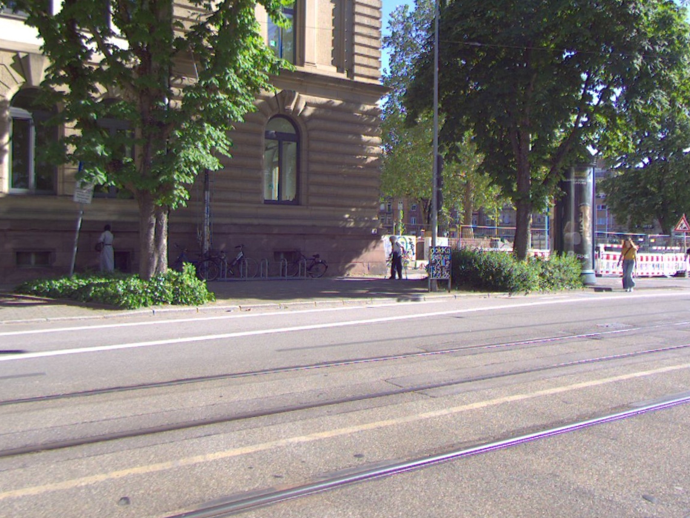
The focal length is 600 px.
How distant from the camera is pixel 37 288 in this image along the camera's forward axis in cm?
1348

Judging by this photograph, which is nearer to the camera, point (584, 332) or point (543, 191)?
point (584, 332)

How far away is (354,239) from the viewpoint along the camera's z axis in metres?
22.2

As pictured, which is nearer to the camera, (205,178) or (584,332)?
(584,332)

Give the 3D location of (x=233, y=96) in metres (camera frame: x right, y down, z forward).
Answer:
(-2.90, -4.04, 15.16)

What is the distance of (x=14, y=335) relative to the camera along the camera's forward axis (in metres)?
8.35

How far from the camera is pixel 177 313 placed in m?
11.0

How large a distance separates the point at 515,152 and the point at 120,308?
43.8 ft

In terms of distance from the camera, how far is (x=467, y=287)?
17039 millimetres

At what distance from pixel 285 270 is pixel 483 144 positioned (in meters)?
7.71

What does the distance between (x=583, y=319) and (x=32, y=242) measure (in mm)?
14268

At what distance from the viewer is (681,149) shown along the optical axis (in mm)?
61985

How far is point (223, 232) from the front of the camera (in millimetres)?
19289

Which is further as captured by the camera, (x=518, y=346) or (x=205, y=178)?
(x=205, y=178)

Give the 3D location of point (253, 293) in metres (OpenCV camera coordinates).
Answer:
(-2.16, 0.78, 14.01)

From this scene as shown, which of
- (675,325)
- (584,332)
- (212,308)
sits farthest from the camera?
(212,308)

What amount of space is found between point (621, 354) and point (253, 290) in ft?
29.6

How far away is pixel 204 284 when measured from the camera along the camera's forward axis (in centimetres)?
1578

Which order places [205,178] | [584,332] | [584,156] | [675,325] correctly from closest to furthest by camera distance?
1. [584,332]
2. [675,325]
3. [205,178]
4. [584,156]

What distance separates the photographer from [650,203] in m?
66.0

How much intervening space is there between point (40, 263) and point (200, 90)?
26.1 ft

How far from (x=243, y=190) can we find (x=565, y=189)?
36.6ft

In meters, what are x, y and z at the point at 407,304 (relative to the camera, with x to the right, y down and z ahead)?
(1.36, 0.95, 13.12)
